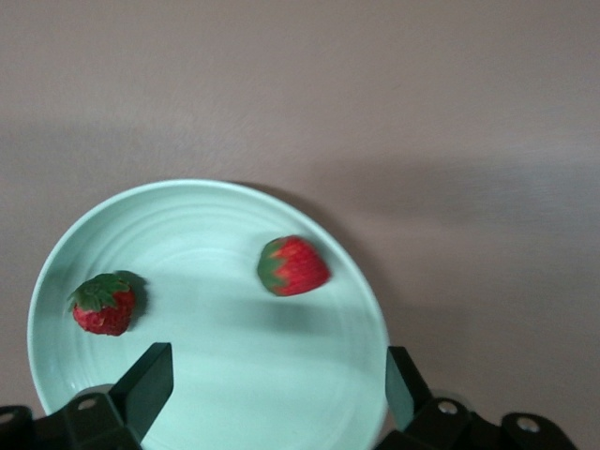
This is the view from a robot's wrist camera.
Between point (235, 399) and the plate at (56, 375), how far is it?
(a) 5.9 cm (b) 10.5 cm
b
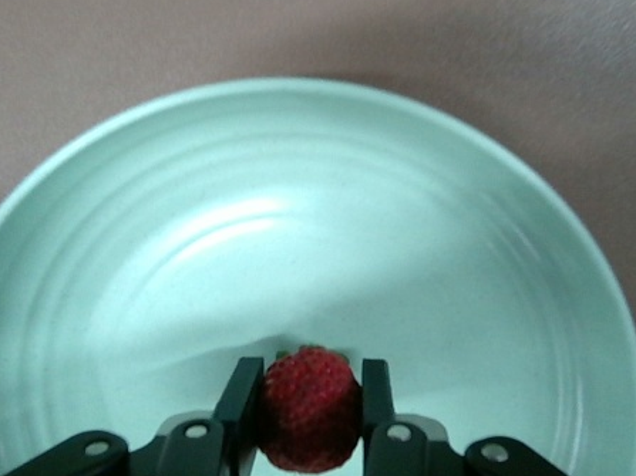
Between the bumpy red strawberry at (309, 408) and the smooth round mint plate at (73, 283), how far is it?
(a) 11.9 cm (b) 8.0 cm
b
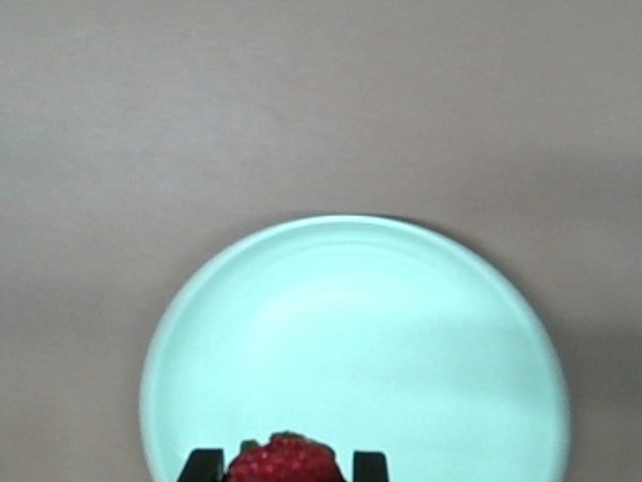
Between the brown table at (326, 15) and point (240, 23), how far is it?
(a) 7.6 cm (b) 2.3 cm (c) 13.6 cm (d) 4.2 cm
d
